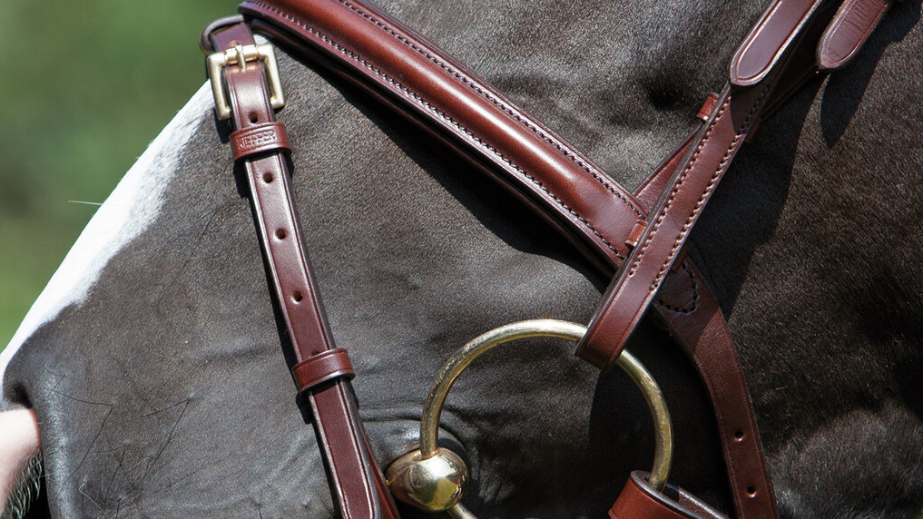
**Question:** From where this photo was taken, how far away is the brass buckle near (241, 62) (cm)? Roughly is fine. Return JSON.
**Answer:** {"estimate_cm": 48}

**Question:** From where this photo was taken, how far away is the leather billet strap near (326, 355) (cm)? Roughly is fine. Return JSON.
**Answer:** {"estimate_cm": 46}

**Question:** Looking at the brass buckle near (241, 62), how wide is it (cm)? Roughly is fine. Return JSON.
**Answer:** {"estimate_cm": 2}

